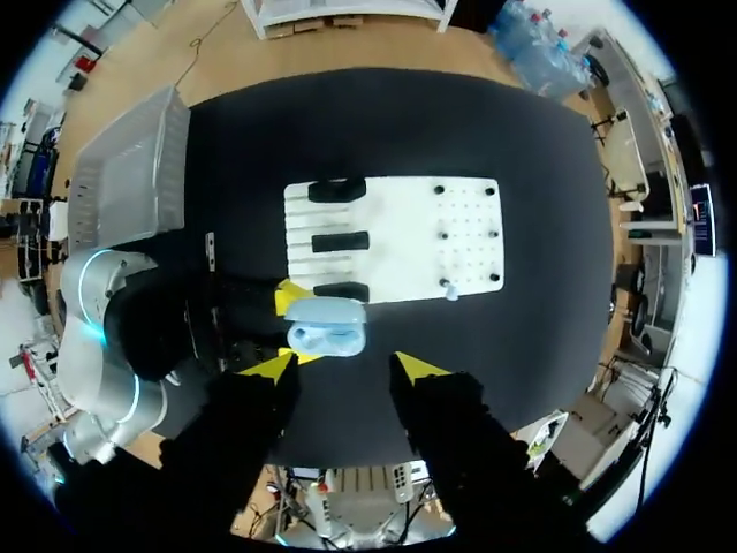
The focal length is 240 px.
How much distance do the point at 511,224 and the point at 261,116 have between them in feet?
1.313

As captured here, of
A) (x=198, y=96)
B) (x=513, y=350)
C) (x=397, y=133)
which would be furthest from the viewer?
(x=198, y=96)

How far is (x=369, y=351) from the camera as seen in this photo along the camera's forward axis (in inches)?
12.58

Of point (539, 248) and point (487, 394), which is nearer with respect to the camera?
point (539, 248)

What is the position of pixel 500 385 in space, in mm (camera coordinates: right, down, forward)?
(253, 201, 330)

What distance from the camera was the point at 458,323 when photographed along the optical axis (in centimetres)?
31.7

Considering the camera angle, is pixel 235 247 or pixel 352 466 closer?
pixel 235 247

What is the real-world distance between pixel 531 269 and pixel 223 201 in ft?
1.548

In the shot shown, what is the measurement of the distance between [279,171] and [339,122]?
0.105m

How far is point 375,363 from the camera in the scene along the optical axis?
321mm

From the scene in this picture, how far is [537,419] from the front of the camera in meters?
0.343

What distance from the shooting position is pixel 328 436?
33.2 cm

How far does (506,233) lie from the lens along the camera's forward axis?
30.5 cm

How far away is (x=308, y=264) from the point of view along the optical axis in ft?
0.988

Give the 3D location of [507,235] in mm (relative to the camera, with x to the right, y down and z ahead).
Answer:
(225, -49, 306)

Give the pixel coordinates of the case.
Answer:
(325, 326)

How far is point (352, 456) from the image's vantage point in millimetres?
338

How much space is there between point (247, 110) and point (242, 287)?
266mm
